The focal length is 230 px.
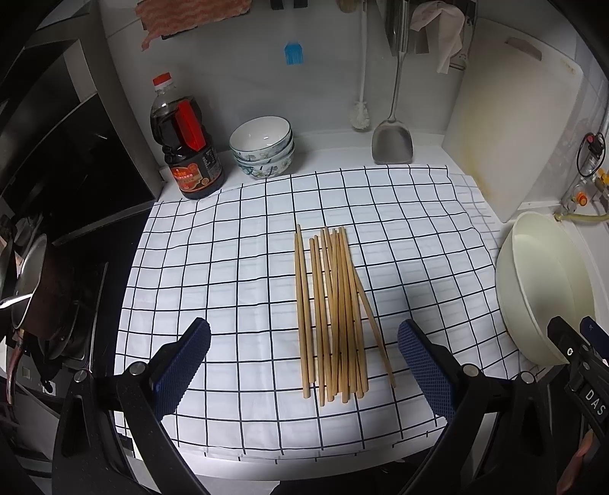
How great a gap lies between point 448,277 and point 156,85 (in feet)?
1.850

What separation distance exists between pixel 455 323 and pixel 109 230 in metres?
0.721

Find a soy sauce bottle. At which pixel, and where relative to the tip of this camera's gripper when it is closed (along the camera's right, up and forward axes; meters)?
(185, 147), offset (-0.209, 0.224, 0.211)

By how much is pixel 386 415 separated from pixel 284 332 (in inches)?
6.63

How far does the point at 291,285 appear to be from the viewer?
0.321 m

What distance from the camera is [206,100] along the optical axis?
356mm

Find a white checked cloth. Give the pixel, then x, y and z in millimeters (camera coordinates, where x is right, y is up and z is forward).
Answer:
(228, 267), at (-115, -19, 343)

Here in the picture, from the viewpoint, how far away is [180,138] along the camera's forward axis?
0.328 metres

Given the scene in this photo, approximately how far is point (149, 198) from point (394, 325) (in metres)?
0.539

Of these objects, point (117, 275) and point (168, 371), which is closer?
point (168, 371)

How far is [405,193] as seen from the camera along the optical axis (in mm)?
401

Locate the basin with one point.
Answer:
(541, 289)

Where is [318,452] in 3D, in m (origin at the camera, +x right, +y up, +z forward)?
(0.017, -0.229, 0.197)

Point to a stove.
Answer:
(96, 304)

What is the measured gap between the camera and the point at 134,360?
0.826 feet

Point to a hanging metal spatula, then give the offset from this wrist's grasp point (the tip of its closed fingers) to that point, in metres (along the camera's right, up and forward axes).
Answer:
[392,143], offset (0.174, 0.254, 0.270)

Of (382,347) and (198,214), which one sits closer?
(382,347)

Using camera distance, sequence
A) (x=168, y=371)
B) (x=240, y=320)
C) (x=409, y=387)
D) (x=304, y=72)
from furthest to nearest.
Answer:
1. (x=304, y=72)
2. (x=240, y=320)
3. (x=409, y=387)
4. (x=168, y=371)

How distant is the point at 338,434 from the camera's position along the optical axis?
209mm

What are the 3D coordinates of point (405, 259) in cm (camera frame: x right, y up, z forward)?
(15.5, -0.7, 33.2)

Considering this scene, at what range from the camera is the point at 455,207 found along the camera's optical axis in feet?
1.246

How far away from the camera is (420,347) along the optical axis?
86 mm

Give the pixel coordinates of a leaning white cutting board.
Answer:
(510, 126)
